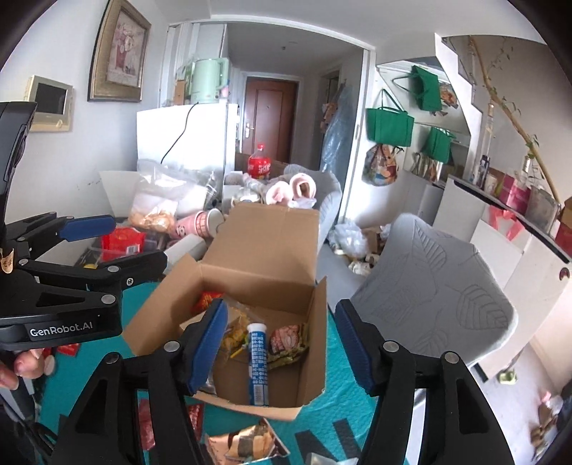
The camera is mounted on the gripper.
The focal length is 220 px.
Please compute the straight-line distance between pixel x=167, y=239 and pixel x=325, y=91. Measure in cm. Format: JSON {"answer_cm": 307.2}
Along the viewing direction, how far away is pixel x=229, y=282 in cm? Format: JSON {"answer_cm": 43.2}
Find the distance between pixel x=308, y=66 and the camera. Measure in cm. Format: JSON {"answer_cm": 234.6}
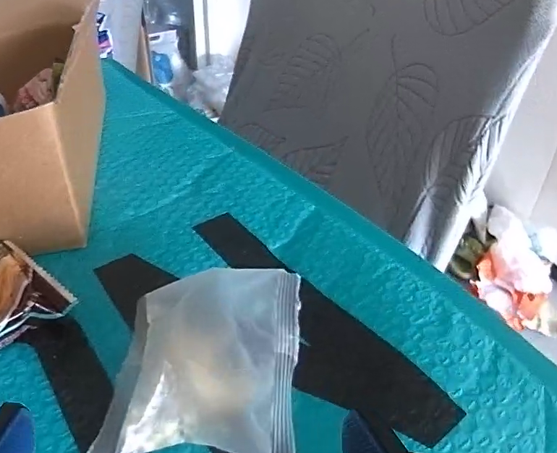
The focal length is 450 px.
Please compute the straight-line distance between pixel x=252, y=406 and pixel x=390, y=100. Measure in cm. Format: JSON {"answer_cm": 38.5}
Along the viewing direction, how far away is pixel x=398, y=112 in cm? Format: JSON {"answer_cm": 43.5}
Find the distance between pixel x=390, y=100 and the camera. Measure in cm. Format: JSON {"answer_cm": 44.3}
